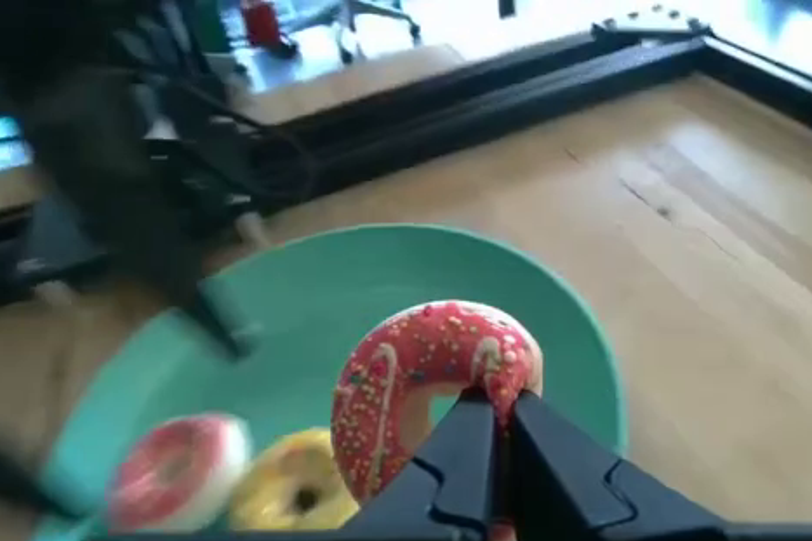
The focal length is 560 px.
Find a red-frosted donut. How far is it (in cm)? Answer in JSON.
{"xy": [447, 347], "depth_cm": 10.4}
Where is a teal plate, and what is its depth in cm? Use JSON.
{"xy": [315, 289], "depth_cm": 25.6}
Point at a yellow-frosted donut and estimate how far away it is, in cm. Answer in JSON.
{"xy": [292, 496], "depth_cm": 18.3}
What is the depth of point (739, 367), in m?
0.204
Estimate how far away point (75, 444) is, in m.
0.201
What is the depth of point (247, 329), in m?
0.246
